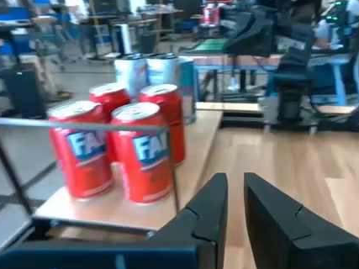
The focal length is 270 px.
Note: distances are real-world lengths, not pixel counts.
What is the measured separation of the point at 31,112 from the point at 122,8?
234.6cm

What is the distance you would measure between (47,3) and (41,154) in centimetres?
325.2

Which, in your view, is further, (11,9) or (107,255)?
(11,9)

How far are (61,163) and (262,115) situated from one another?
1.636 feet

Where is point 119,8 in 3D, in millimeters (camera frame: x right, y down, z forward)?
(-981, -2089, 4654)

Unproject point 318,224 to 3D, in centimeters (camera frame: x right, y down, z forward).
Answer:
(3.3, 2.1, 6.1)

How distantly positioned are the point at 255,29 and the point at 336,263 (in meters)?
0.416

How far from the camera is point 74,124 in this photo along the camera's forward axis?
335 millimetres

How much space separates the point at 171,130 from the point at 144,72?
5.85 inches

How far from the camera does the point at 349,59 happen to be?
1604 mm

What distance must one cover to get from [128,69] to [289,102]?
0.374m

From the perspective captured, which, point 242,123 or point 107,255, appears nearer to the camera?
point 107,255

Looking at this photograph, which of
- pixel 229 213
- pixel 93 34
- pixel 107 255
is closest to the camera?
pixel 107 255

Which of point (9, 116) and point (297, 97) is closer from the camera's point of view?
point (297, 97)

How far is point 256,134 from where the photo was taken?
63.3 centimetres

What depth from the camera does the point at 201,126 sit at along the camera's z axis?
0.594m

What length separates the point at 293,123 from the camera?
24.49 inches

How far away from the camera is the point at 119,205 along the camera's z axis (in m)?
0.371

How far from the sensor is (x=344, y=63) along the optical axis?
1637 mm

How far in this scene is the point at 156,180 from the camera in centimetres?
35.2

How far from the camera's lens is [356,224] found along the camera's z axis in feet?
1.145

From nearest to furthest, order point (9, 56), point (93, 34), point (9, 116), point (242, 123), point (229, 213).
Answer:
point (229, 213), point (242, 123), point (9, 116), point (9, 56), point (93, 34)

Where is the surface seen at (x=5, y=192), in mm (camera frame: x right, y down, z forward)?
(-1239, 421, 2096)
